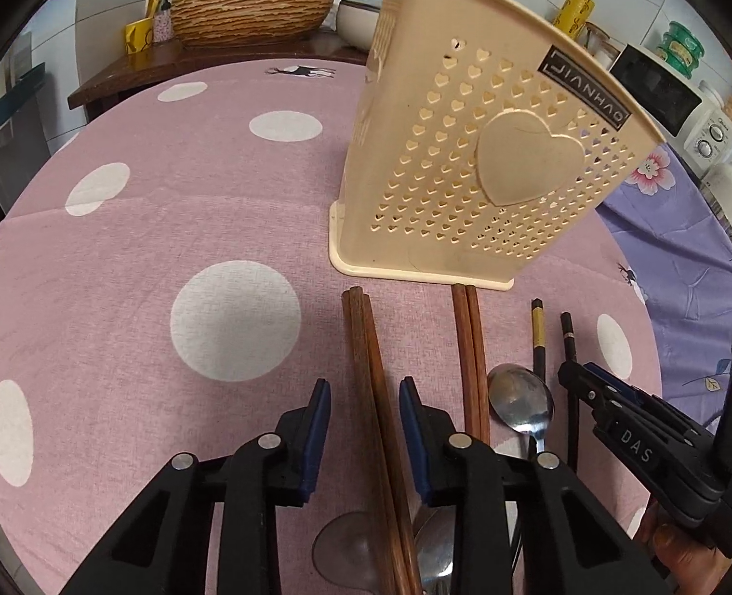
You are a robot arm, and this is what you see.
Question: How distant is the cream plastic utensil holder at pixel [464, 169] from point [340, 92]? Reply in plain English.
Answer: The distance of point [340, 92] from the cream plastic utensil holder at pixel [464, 169] is about 30.3 cm.

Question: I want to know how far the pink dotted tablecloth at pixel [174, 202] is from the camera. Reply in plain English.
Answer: In this image, the depth of the pink dotted tablecloth at pixel [174, 202] is roughly 16.6 cm.

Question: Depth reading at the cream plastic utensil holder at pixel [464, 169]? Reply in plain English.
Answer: In camera coordinates, the cream plastic utensil holder at pixel [464, 169] has a depth of 10.8 cm.

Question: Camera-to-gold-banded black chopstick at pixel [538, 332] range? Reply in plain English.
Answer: Measured from the camera, the gold-banded black chopstick at pixel [538, 332] is 18.1 cm away.

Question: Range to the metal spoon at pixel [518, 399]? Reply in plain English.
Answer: The z-distance from the camera to the metal spoon at pixel [518, 399] is 14.6 cm.

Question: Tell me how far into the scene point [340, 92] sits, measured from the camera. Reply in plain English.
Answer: From the lens, point [340, 92] is about 31.4 cm away.

